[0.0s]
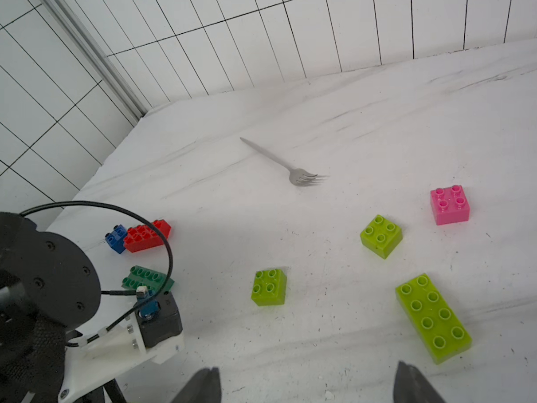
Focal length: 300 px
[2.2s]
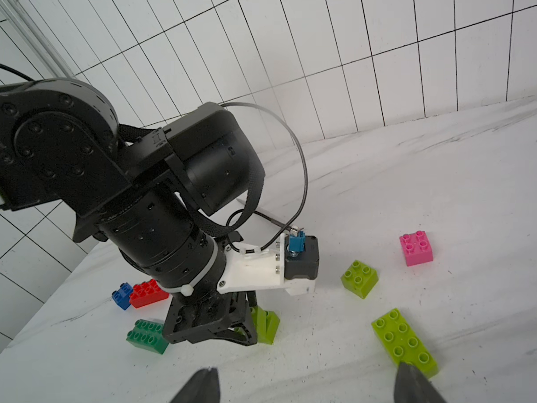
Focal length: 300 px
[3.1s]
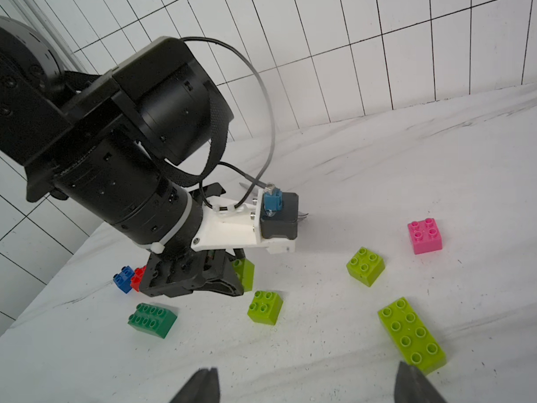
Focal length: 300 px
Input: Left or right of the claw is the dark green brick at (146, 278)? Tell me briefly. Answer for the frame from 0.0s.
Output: Going by the photo, left.
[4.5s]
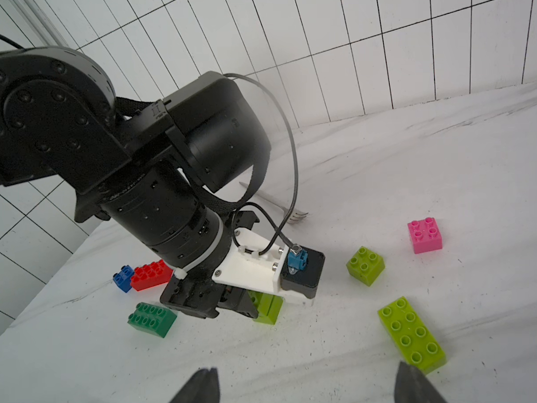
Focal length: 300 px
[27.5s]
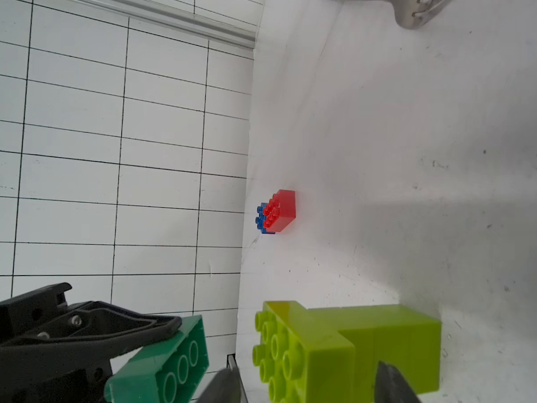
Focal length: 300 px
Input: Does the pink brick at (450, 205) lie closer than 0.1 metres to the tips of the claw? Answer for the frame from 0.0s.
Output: no
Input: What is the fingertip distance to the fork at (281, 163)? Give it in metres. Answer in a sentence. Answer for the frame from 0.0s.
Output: It's 0.400 metres.
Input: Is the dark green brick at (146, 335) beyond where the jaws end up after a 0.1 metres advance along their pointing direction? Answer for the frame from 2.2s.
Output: yes
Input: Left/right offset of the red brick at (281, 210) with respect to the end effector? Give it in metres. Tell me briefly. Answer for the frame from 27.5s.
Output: Roughly 0.029 metres left for the red brick at (281, 210).
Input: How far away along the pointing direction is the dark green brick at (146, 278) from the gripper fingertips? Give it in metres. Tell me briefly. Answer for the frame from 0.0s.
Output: 0.250 metres or so.
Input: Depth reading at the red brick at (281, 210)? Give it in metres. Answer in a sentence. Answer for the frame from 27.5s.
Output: It's 0.343 metres away.
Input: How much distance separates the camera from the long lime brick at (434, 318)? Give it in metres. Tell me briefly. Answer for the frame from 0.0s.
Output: Looks like 0.252 metres.
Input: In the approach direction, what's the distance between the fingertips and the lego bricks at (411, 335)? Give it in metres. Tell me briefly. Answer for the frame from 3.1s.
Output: 0.142 metres forward.
